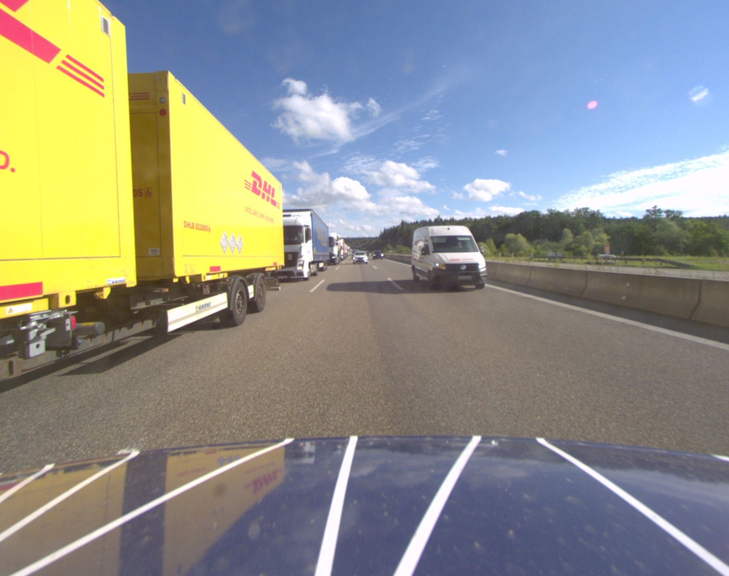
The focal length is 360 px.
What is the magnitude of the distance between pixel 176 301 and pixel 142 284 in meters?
1.43

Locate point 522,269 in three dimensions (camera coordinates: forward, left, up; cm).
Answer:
(1522, -649, 83)

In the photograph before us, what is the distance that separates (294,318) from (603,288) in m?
8.44

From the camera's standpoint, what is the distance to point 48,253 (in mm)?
2848

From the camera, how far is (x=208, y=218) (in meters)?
6.05

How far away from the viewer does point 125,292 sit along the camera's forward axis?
12.6 ft

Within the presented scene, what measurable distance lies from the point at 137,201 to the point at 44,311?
91.9 inches

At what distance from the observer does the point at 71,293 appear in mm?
3123

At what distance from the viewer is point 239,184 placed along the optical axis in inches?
302

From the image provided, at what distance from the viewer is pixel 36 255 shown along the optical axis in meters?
2.75

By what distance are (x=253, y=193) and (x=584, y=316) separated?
27.9 ft

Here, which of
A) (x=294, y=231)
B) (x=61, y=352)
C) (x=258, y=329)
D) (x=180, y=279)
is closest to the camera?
(x=61, y=352)

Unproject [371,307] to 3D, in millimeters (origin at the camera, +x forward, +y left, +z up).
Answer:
(10681, -169, -543)

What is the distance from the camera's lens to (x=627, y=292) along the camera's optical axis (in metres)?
9.35

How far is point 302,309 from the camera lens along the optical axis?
10721 millimetres

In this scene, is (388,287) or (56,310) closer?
(56,310)

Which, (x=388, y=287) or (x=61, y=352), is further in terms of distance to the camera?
(x=388, y=287)

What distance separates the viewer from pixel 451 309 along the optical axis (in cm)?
1011

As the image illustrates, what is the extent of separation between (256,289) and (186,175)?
14.1 ft

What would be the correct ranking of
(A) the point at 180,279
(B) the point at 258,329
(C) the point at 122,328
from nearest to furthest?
(A) the point at 180,279
(C) the point at 122,328
(B) the point at 258,329

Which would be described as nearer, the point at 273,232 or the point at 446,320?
the point at 446,320

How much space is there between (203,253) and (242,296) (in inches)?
89.6

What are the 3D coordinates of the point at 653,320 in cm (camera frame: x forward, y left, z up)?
(822, -627, -67)
